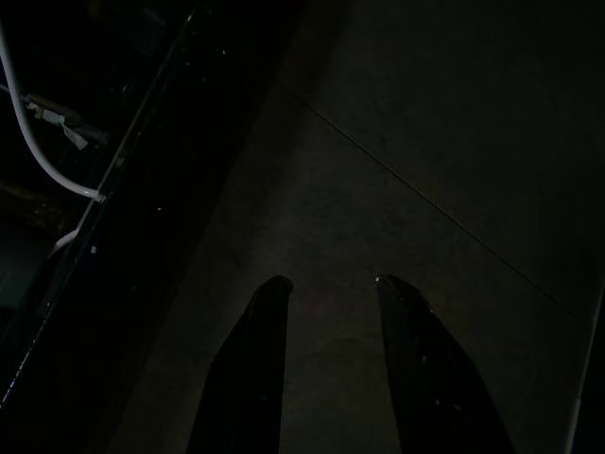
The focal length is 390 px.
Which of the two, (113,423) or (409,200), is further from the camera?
(409,200)

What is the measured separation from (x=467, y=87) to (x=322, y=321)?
0.36 meters

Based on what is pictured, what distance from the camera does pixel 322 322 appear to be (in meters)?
0.39

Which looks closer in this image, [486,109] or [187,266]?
[187,266]

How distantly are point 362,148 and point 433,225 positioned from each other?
13.6 centimetres

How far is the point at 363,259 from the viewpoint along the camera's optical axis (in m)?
0.42

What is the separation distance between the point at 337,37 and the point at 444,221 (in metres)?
0.25

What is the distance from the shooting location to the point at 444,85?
47.9 cm

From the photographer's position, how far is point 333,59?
407 millimetres

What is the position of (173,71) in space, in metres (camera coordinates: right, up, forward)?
(-0.094, 0.109, 0.265)

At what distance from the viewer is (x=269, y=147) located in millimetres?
374

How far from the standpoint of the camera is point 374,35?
0.43 m

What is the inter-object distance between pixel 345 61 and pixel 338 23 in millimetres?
41

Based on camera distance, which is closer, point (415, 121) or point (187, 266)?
point (187, 266)

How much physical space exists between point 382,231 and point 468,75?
0.25m

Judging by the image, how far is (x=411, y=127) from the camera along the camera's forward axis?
17.90 inches

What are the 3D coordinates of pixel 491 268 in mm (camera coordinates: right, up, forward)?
(254, -56, 530)

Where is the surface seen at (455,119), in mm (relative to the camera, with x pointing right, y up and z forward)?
(188, 138, 488)

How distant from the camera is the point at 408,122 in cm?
45.2

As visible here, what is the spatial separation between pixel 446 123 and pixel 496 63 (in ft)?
0.44

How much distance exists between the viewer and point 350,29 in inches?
16.37
